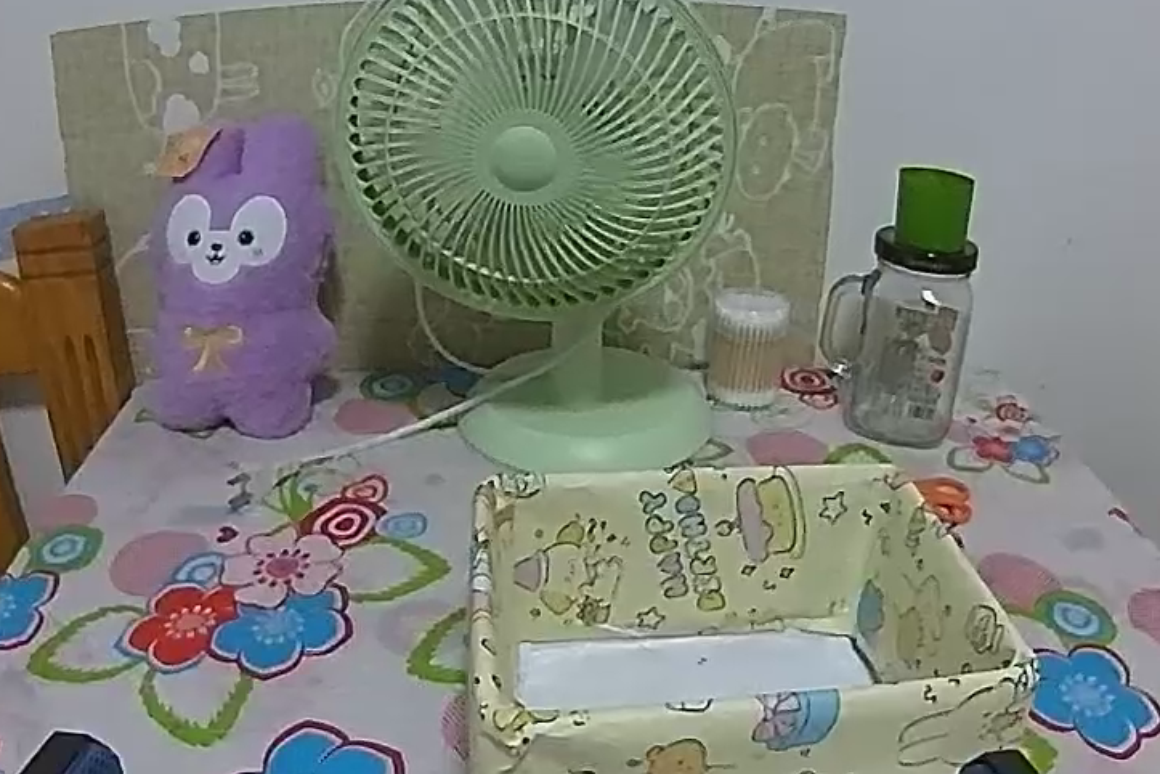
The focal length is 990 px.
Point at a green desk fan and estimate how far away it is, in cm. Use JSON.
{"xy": [531, 95], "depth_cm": 47.7}
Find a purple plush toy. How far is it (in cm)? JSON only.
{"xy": [246, 334], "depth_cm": 65.2}
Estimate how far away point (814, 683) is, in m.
0.443
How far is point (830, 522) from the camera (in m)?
0.447
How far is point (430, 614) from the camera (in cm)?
50.9
